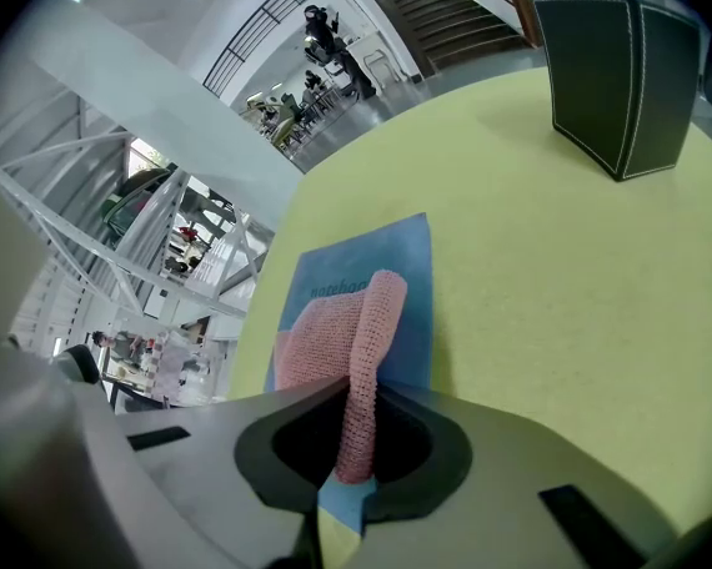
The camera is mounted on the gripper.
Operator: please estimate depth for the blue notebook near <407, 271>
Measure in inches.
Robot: Estimated at 4.7 in.
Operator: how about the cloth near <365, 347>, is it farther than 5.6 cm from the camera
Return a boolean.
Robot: True
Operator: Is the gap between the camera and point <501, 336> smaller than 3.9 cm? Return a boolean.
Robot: False
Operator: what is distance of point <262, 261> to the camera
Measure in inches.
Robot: Roughly 56.2 in.
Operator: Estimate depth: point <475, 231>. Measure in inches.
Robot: 4.5 in or so.
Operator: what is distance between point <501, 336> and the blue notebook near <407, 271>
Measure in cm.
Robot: Approximately 6.7 cm.
